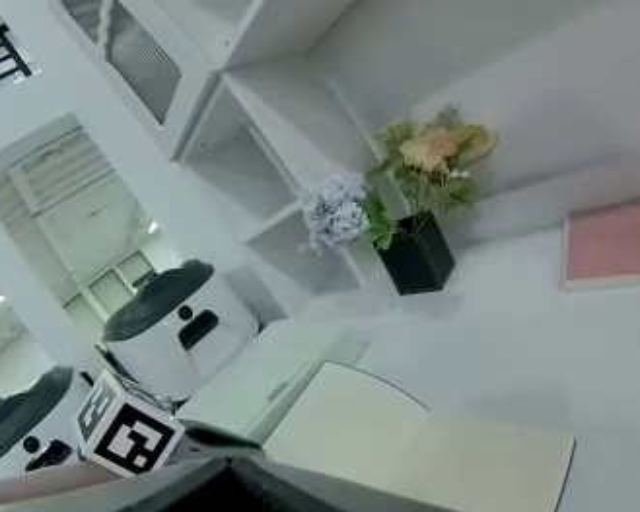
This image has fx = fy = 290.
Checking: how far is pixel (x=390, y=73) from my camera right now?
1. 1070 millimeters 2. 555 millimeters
2.
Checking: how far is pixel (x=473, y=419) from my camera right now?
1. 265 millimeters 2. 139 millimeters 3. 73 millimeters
1.
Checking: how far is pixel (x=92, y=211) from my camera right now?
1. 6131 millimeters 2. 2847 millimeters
2.
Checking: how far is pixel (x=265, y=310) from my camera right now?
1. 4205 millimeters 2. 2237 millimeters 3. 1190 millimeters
3.
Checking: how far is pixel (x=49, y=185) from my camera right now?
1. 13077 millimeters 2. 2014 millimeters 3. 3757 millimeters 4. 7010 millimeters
2.
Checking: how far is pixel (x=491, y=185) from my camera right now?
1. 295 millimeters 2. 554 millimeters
2.
